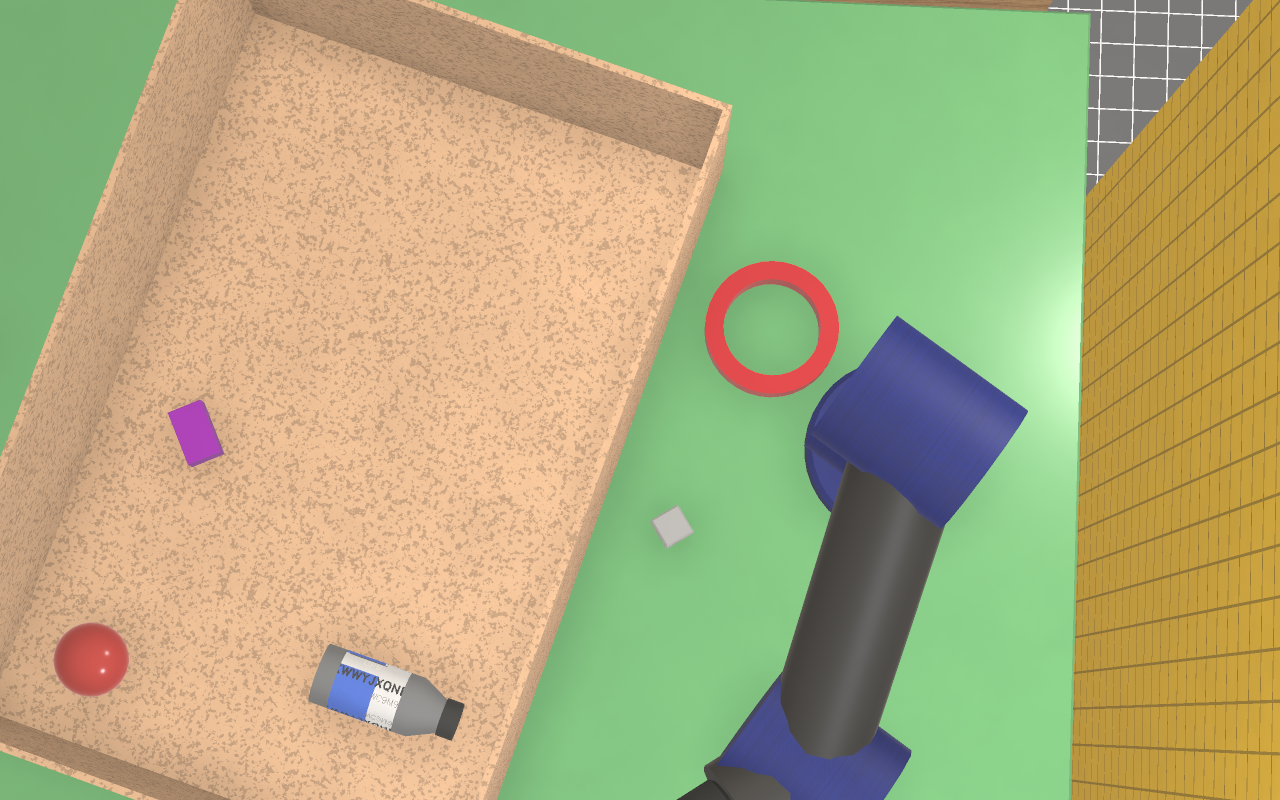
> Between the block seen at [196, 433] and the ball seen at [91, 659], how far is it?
Around 19cm.
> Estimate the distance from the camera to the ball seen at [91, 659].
Around 197cm.
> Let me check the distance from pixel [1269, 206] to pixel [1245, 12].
Around 20cm.
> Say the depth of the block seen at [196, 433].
Around 203cm.
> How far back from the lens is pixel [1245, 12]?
Around 210cm.
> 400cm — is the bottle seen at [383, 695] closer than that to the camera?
Yes.
